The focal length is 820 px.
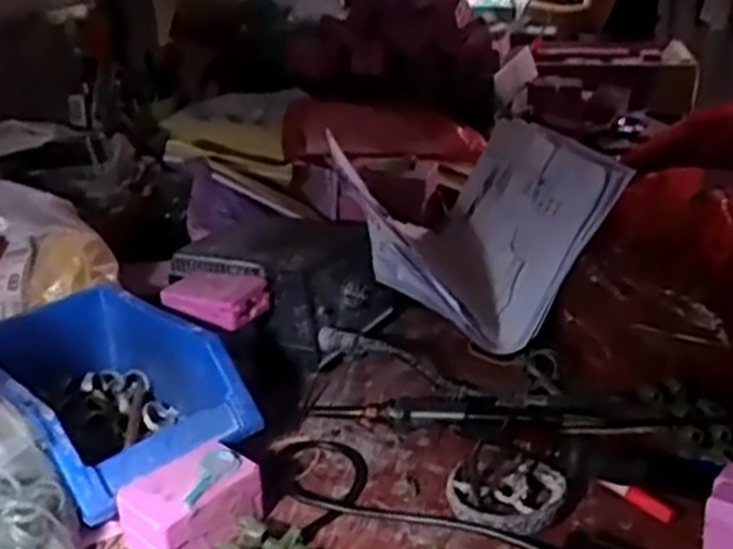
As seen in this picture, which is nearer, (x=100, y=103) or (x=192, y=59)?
(x=100, y=103)

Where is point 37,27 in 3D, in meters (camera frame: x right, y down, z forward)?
(-0.724, -0.544, 1.819)

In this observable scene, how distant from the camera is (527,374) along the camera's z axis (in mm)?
596

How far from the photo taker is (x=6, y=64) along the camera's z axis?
1.76 meters

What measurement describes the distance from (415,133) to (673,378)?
533mm

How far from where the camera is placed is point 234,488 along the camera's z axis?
1.509 ft

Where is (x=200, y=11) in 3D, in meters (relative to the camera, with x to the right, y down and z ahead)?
(-0.235, -0.373, 1.166)

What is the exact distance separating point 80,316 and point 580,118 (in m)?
0.79

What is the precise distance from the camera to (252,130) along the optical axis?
1042 mm

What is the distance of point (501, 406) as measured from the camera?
569 mm

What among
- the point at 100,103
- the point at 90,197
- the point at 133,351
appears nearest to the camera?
the point at 133,351

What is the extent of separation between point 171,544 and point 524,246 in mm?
365

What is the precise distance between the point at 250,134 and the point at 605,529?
2.345 feet

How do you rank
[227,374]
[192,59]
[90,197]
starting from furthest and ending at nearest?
1. [192,59]
2. [90,197]
3. [227,374]

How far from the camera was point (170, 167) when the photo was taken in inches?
33.38

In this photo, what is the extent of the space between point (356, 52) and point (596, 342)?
22.97 inches

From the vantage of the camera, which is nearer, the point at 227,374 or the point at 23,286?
the point at 227,374

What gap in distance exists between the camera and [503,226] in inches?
26.83

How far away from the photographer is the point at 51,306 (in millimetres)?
594

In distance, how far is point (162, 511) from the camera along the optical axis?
436 millimetres

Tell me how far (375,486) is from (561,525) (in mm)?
115

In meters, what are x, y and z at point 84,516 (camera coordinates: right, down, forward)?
(-0.153, 0.132, 0.448)

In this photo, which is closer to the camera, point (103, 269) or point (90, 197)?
point (103, 269)
